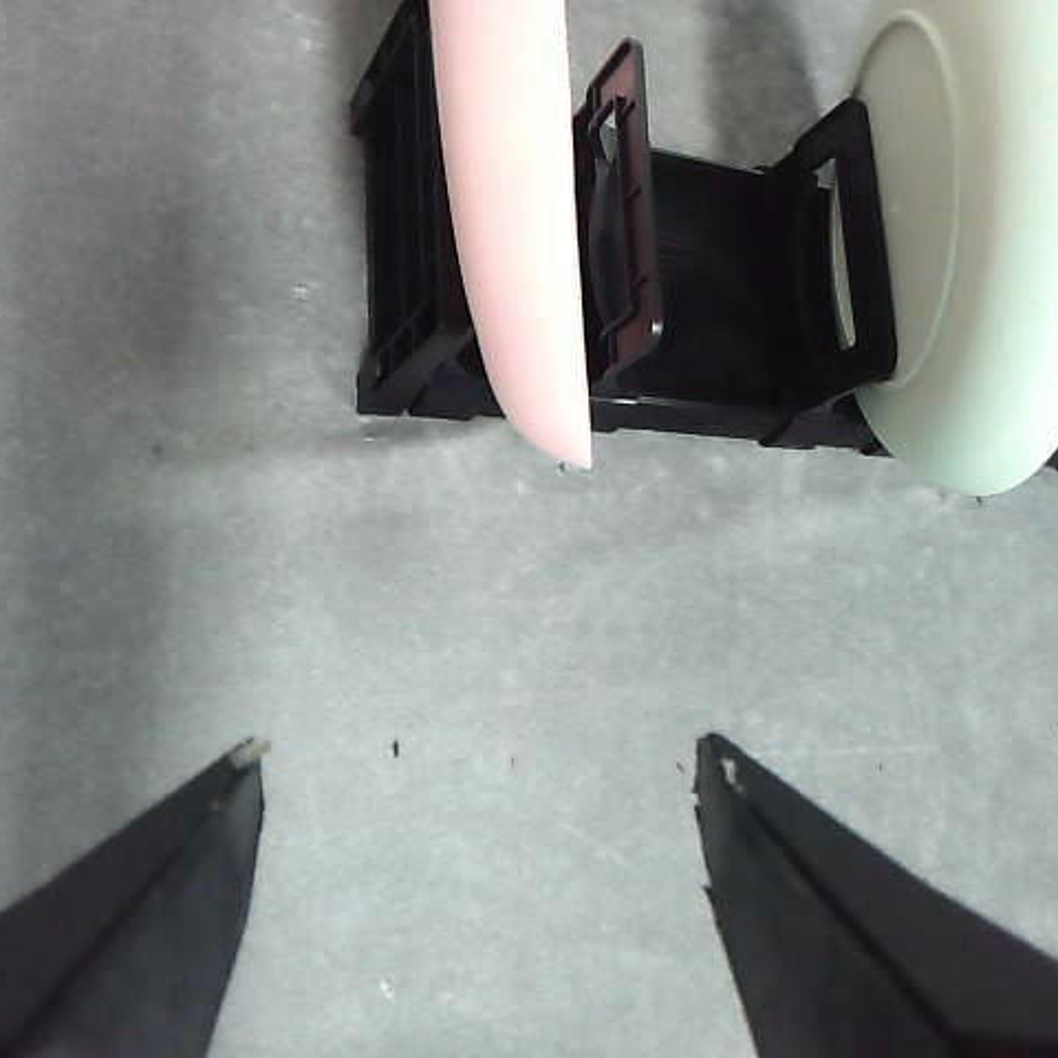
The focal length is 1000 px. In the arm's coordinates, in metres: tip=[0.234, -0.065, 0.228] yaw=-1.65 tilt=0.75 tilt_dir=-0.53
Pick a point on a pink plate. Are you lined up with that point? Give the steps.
Pink plate: at (510, 199)
Spot straight below the gripper: (227, 817)
Offset right in the picture ≈ 0.028 m
Offset up in the picture ≈ 0.125 m
Picture right, in the arm's axes = (cos(yaw), sin(yaw)) = (cos(-1.65), sin(-1.65)) = (-0.079, -0.997)
Picture up, in the arm's axes = (-sin(yaw), cos(yaw)) = (0.997, -0.079)
Move = offset right · picture right + offset up · picture up = 0.028 · (-0.079, -0.997) + 0.125 · (0.997, -0.079) = (0.122, -0.038) m
Goal = tip + move = (0.234, -0.065) + (0.122, -0.038) = (0.356, -0.103) m
Distance to move = √(0.122² + (-0.038)²) = 0.128 m
Lined up (within 0.02 m)? 0.128 ≥ 0.02, so no
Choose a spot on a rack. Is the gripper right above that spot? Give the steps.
Rack: at (708, 289)
Spot straight below the gripper: (227, 817)
Offset right in the picture ≈ 0.175 m
Offset up in the picture ≈ 0.208 m
Picture right, in the arm's axes = (cos(yaw), sin(yaw)) = (cos(-1.65), sin(-1.65)) = (-0.079, -0.997)
Picture up, in the arm's axes = (-sin(yaw), cos(yaw)) = (0.997, -0.079)
Move = offset right · picture right + offset up · picture up = 0.175 · (-0.079, -0.997) + 0.208 · (0.997, -0.079) = (0.194, -0.191) m
Goal = tip + move = (0.234, -0.065) + (0.194, -0.191) = (0.428, -0.256) m
Distance to move = √(0.194² + (-0.191)²) = 0.272 m
Lined up (within 0.02 m)? 0.272 ≥ 0.02, so no
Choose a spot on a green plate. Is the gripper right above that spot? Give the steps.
Green plate: at (1006, 221)
Spot straight below the gripper: (227, 817)
Offset right in the picture ≈ 0.170 m
Offset up in the picture ≈ 0.150 m
Picture right, in the arm's axes = (cos(yaw), sin(yaw)) = (cos(-1.65), sin(-1.65)) = (-0.079, -0.997)
Picture up, in the arm's axes = (-sin(yaw), cos(yaw)) = (0.997, -0.079)
Move = offset right · picture right + offset up · picture up = 0.170 · (-0.079, -0.997) + 0.150 · (0.997, -0.079) = (0.136, -0.181) m
Goal = tip + move = (0.234, -0.065) + (0.136, -0.181) = (0.370, -0.246) m
Distance to move = √(0.136² + (-0.181)²) = 0.226 m
Lined up (within 0.02 m)? 0.226 ≥ 0.02, so no
